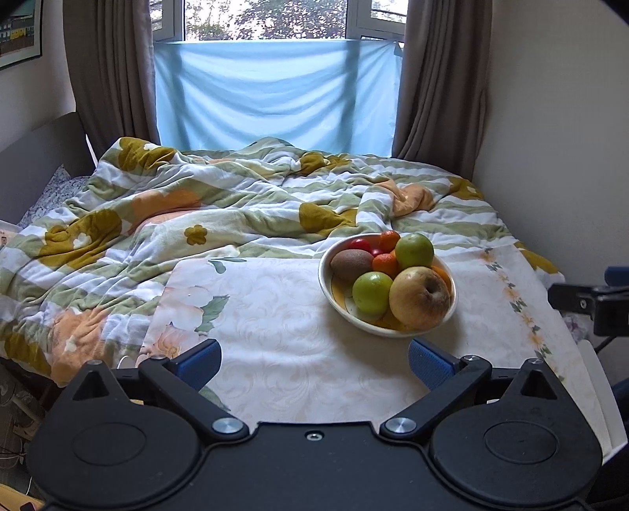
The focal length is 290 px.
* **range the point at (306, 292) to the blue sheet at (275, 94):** 131.5 centimeters
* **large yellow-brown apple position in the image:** (420, 297)
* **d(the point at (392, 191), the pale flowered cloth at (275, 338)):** 78.3 centimeters
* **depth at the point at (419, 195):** 97.9 centimeters
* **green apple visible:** Y
